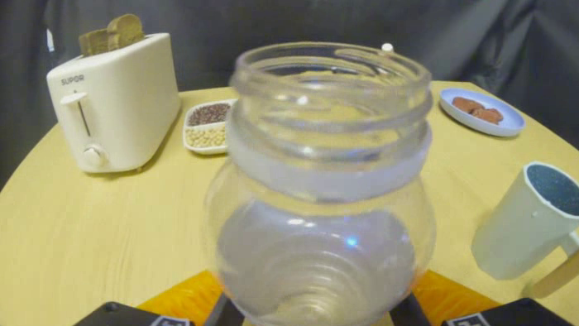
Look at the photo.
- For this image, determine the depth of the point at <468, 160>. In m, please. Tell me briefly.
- The point at <468, 160> sits 0.324 metres from the camera.
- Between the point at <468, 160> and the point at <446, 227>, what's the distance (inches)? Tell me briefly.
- The point at <468, 160> and the point at <446, 227> are 6.3 inches apart.
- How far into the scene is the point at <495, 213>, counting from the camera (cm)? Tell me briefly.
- The distance from the camera to the point at <495, 213> is 17.6 centimetres.
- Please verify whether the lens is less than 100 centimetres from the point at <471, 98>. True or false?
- true
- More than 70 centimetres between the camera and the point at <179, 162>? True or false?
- false
